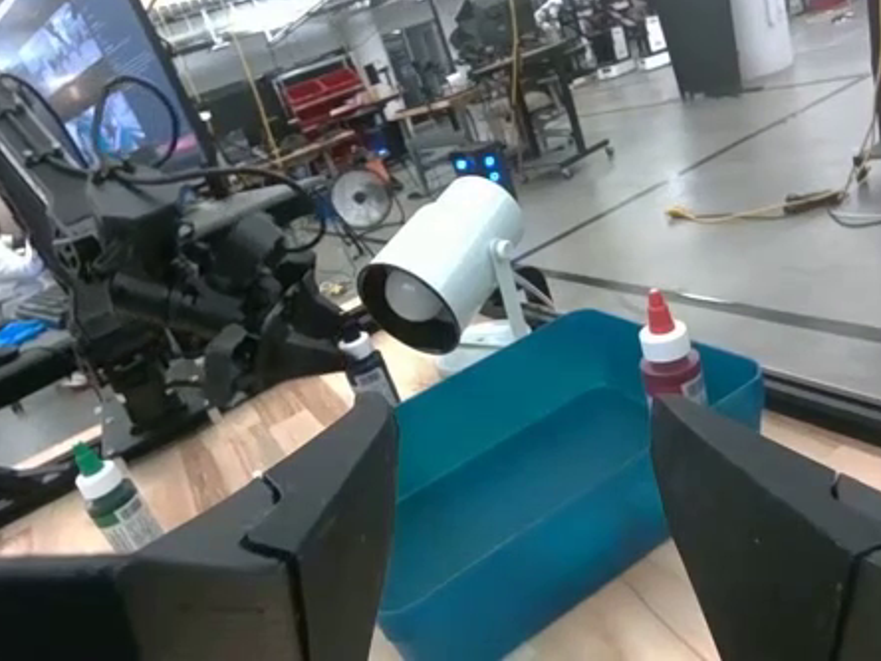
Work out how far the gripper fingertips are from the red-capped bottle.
Approximately 0.287 m.
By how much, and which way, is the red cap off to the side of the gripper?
0.101 m right.
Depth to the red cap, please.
Approximately 0.375 m.
